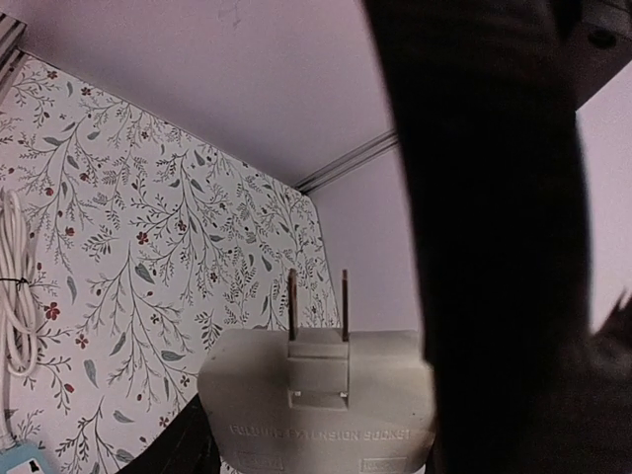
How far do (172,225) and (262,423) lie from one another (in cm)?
43.7

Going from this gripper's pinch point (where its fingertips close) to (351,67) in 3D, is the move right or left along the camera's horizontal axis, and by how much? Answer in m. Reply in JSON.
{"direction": "right", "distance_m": 0.061}

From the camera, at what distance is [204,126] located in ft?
2.068

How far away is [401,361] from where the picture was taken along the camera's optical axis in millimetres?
72

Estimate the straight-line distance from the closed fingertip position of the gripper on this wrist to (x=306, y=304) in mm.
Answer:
570

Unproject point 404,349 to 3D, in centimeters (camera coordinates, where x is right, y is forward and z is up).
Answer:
(2.0, 7.4, -2.7)

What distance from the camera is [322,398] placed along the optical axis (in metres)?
0.075

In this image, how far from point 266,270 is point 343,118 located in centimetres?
35.6

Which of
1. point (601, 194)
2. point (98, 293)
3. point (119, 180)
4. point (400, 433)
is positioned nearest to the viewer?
point (400, 433)

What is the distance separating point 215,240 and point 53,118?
31.4 cm

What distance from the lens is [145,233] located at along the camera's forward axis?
0.417 metres

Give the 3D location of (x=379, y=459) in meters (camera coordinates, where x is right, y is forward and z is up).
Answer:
(0.017, 0.076, -0.061)

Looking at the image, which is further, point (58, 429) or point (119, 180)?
point (119, 180)

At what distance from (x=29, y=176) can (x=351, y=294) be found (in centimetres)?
63.8

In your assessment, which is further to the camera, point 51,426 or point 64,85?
point 64,85

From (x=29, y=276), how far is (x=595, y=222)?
83.6 cm

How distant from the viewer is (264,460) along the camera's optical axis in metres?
0.080

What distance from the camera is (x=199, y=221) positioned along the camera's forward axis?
51.1 centimetres

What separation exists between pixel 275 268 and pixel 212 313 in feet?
0.603

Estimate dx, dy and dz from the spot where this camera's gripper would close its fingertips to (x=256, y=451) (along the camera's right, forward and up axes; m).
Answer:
(-0.018, -0.013, -0.008)

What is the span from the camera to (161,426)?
1.048ft

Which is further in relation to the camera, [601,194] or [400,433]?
[601,194]

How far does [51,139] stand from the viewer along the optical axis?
33.0cm

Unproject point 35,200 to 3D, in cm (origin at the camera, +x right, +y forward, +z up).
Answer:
(-32.6, 29.3, 3.9)

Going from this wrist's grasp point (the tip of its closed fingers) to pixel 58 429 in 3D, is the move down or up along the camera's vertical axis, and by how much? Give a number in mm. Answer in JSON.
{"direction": "down", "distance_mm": 138}

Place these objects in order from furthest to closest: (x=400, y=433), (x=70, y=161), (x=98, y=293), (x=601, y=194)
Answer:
(x=601, y=194) > (x=70, y=161) > (x=98, y=293) > (x=400, y=433)

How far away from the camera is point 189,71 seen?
0.505 metres
